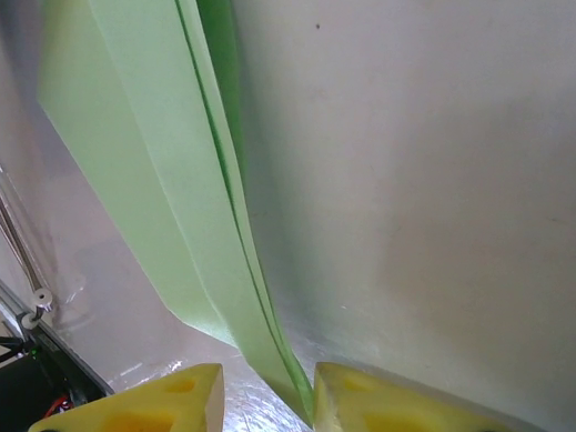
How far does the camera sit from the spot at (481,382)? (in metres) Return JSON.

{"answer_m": 0.073}

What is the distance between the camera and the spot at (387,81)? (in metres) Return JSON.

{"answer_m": 0.066}

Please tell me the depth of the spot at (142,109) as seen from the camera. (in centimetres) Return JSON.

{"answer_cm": 9.7}

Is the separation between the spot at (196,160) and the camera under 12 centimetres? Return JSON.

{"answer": true}

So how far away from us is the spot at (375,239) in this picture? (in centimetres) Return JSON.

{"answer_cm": 7.8}

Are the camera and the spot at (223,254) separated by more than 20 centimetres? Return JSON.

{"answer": false}

